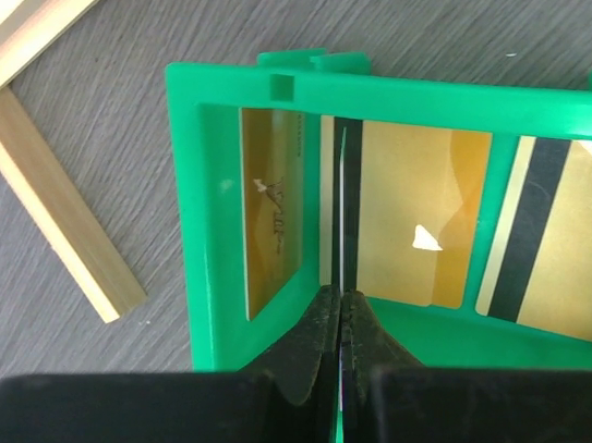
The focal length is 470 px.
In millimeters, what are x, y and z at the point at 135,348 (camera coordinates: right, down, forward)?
(-100, 81, 305)

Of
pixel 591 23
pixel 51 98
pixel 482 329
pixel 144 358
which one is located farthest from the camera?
pixel 144 358

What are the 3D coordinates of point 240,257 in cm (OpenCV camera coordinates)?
(-1.9, 1.3, 17.1)

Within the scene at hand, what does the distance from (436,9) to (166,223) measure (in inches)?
6.64

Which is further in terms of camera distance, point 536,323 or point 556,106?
point 536,323

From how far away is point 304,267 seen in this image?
8.93 inches

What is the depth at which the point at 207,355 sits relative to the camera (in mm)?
168

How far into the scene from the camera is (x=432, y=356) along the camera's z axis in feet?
0.647

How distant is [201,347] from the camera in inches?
6.60

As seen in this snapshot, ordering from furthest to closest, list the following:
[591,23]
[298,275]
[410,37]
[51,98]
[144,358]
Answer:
[144,358], [51,98], [298,275], [410,37], [591,23]

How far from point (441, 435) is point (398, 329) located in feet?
0.612

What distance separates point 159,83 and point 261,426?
21.7 centimetres

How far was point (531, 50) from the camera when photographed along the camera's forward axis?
164mm

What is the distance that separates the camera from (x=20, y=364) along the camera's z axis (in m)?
0.359

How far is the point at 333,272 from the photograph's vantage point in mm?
224

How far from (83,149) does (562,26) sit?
231mm

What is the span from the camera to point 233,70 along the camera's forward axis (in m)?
0.127

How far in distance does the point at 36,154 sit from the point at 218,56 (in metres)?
0.120

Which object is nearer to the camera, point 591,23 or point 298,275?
point 591,23

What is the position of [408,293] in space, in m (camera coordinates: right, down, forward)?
(0.052, 0.033, 0.211)

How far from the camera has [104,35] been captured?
23.1 cm

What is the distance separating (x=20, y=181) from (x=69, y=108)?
44mm

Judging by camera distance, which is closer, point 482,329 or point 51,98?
point 482,329
